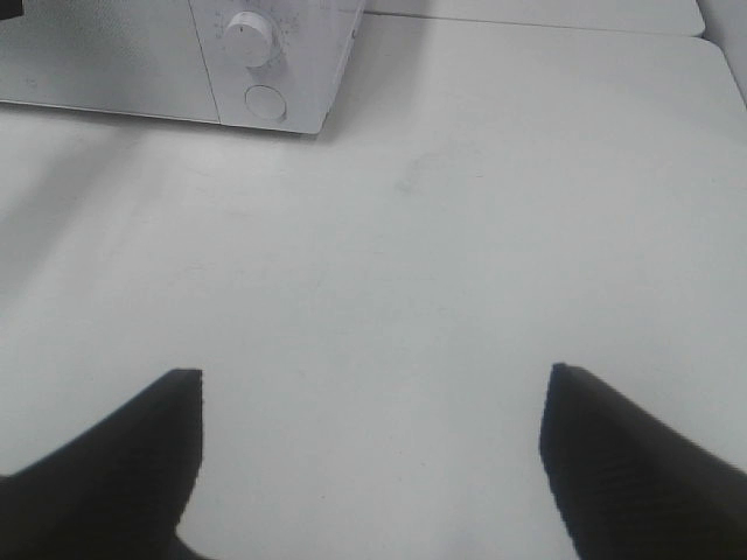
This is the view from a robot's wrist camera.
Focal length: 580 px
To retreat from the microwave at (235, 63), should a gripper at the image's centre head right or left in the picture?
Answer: right
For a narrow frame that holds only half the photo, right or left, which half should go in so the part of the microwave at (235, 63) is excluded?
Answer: right
